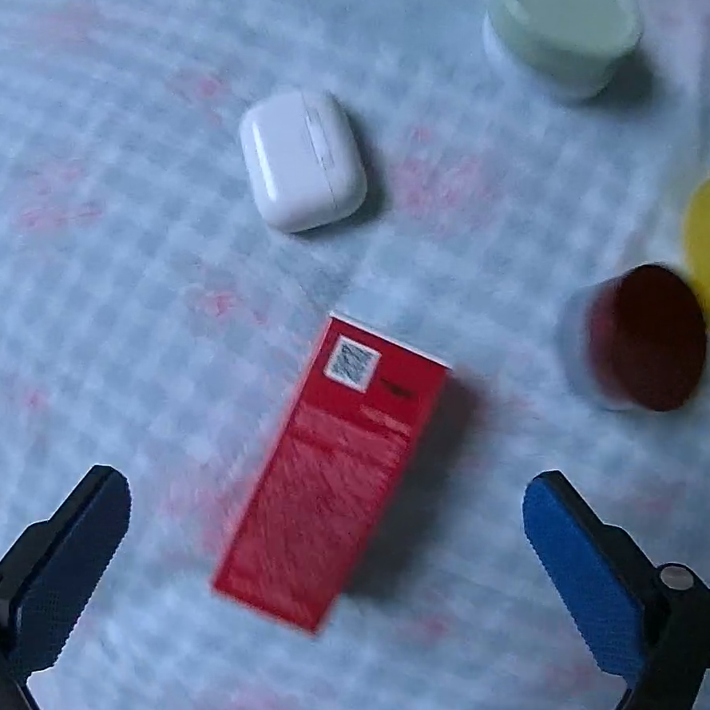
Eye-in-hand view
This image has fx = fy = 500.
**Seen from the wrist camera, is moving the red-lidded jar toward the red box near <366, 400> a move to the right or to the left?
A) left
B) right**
A)

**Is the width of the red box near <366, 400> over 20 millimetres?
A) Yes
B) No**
A)

